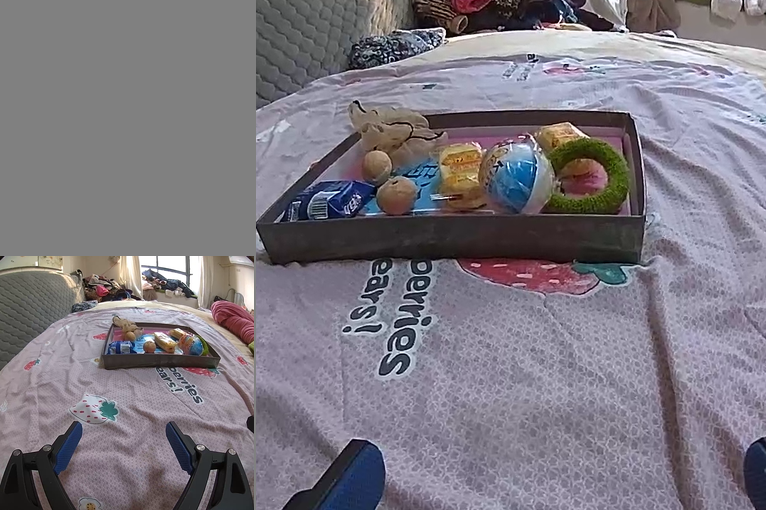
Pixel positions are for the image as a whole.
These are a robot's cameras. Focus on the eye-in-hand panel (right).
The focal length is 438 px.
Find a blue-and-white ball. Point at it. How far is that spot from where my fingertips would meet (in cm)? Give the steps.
Where the fingertips would meet: pixel (571, 436), depth ≈ 12.9 cm
Blue-and-white ball: pixel (516, 175), depth ≈ 25.9 cm
Forward = object depth − fingertip depth = 25.9 − 12.9 = 13.0 cm
Right of the fingertips ≈ -3.2 cm
Down from the fingertips ≈ -12.3 cm
Straight-line distance = √(forward² + right² + down²) = √(13.0² + (-3.2)² + (-12.3)²) = 18.2 cm
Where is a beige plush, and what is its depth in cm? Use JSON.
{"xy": [387, 127], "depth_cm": 36.8}
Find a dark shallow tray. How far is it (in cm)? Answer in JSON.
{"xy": [458, 246], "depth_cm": 28.1}
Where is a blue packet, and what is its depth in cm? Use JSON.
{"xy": [330, 200], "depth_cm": 30.4}
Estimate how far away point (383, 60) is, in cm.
103.5
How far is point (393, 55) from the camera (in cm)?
104.6
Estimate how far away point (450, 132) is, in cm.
44.6
